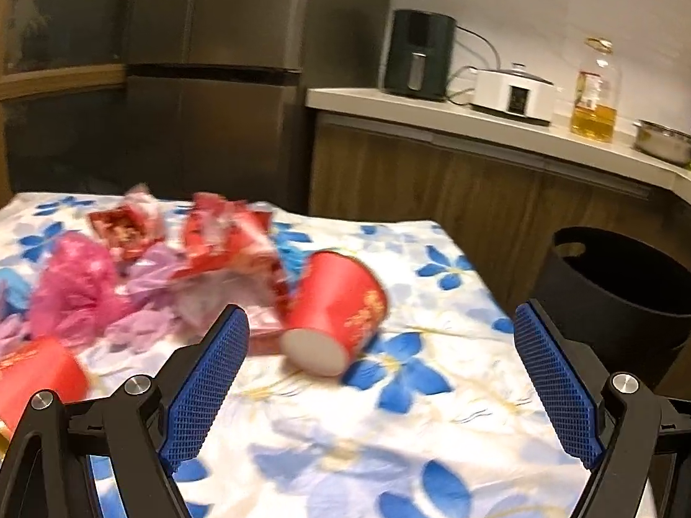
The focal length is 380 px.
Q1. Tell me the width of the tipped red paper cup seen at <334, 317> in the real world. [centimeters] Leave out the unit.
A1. 6.9

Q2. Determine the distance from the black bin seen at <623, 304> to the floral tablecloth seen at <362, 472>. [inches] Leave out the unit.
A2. 10.5

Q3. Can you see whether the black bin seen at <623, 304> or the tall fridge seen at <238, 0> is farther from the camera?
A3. tall fridge

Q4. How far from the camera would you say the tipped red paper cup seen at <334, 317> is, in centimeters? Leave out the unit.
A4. 25.4

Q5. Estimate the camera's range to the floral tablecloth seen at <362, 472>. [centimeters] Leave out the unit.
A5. 19.6

